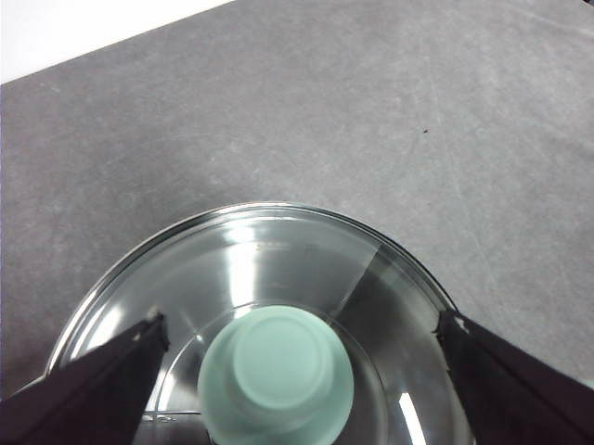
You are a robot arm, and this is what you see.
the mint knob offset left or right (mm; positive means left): 9
